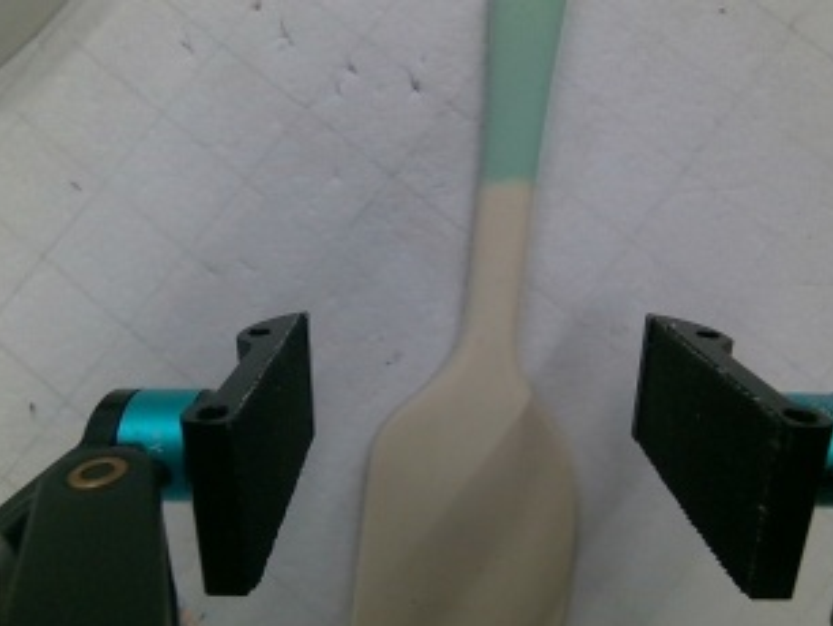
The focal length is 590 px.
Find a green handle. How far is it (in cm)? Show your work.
Location: (526, 53)
Edge pixels: (489, 86), (549, 94)
Size in the image = √((549 − 489)² + (94 − 86)²) = 61 px
Real size ≈ 1.3 cm
Distance = focal length × real size ÷ size in the image = 590 × 1.3 ÷ 61 = 12.6 cm
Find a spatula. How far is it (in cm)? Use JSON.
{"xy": [469, 502], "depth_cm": 11.7}
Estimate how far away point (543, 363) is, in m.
0.121
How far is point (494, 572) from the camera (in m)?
0.116
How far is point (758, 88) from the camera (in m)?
0.125
